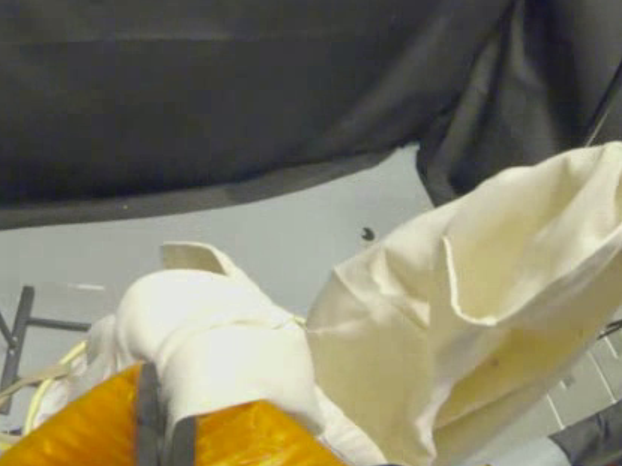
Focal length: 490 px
[request] What's the depth to the point at column 308, row 95? In millimetres, please.
[reply] The range from the camera to the point at column 308, row 95 is 1181 mm.
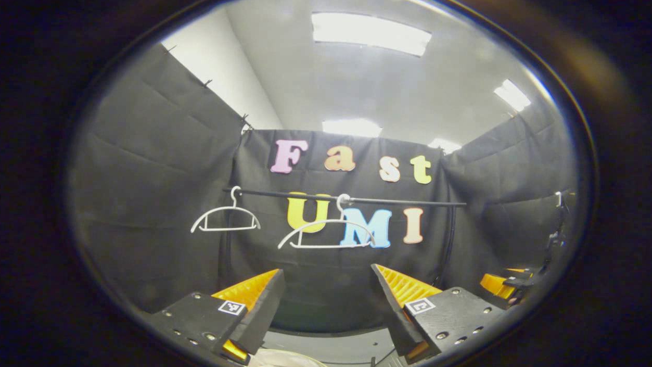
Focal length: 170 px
[request] What's the depth to the point at column 316, row 180? In millimetres, please.
[reply] The range from the camera to the point at column 316, row 180 is 1307 mm.
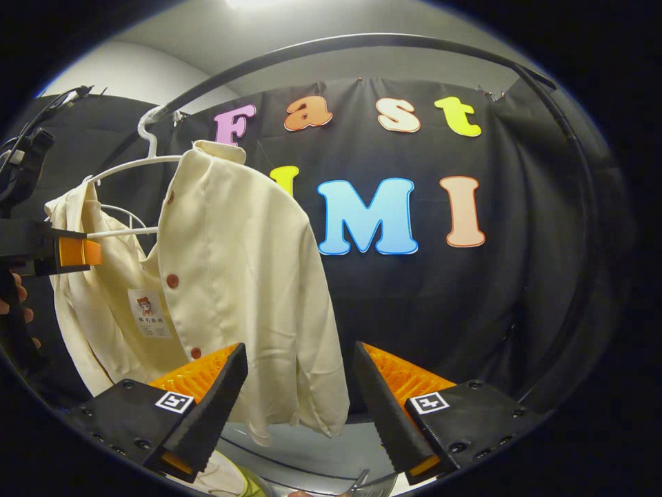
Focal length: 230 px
[request] What's the depth to the point at column 395, row 310? In millimetres, please.
[reply] The range from the camera to the point at column 395, row 310 is 784 mm.
